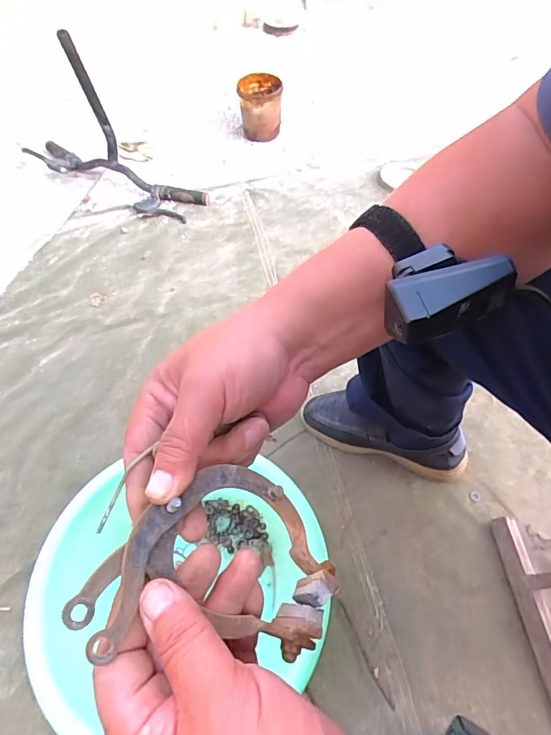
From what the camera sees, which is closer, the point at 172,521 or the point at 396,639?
the point at 172,521

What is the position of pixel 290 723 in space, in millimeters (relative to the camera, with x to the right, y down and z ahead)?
(6, 133, 165)

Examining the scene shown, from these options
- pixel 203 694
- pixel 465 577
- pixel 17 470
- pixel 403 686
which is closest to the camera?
pixel 203 694

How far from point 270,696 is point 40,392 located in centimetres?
75.4

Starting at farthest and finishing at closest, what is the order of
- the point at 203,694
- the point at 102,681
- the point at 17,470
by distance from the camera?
the point at 17,470 > the point at 102,681 > the point at 203,694

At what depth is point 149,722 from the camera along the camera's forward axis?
0.173m

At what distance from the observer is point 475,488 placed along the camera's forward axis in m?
0.683

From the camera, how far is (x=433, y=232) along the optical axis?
0.261 m

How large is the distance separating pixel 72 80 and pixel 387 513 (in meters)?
1.163

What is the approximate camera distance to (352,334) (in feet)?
0.890

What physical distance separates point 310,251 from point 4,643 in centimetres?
86.2

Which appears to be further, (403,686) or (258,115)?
(258,115)

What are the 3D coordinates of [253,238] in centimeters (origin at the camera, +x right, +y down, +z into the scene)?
(-5.0, -29.6, 101.2)

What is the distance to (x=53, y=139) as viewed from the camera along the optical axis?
1.152 metres

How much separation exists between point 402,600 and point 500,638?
134mm

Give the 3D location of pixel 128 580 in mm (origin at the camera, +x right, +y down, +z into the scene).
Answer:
(-69, 99, 206)

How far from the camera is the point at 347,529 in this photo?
67.5cm

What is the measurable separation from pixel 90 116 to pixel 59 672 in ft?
3.785

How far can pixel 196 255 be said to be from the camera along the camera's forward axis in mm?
995

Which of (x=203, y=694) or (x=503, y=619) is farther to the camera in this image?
(x=503, y=619)

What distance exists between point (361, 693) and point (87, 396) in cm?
62.1

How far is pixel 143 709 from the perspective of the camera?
178mm

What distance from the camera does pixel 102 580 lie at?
0.207 metres
